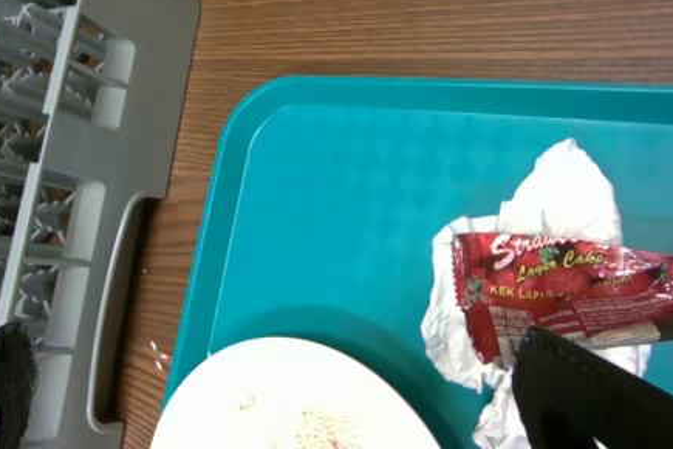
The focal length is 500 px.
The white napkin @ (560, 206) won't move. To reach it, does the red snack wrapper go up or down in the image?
up

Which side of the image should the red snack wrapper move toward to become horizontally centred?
left

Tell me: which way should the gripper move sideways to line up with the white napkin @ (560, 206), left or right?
right

